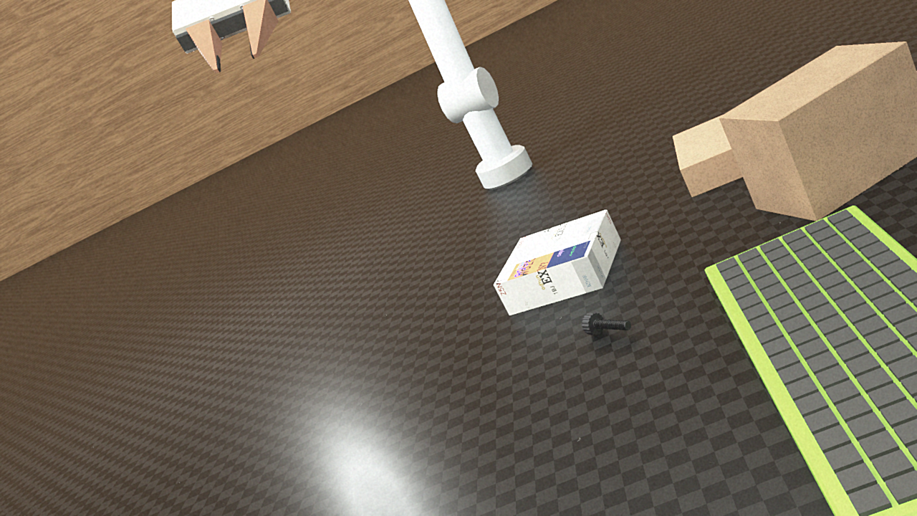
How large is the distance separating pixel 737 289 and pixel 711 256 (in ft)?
0.384

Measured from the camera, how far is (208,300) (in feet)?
5.302

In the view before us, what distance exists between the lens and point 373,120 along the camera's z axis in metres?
2.672

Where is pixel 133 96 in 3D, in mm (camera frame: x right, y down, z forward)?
(-1165, -580, 3340)

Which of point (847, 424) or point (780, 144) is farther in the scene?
point (780, 144)

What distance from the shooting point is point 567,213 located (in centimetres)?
112.5

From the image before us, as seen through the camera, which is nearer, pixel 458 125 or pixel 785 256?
pixel 785 256

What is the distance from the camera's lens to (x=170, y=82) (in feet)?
10.881

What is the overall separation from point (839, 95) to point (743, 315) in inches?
9.02

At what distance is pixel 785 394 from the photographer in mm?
574

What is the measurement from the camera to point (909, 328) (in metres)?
0.569

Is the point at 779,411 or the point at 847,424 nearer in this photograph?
the point at 847,424

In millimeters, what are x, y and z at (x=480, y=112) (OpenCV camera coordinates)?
(32, -210, 1347)

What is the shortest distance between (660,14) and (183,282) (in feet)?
3.777

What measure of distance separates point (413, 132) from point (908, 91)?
4.786 ft

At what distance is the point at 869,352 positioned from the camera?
1.868ft

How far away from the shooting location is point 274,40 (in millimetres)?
3251
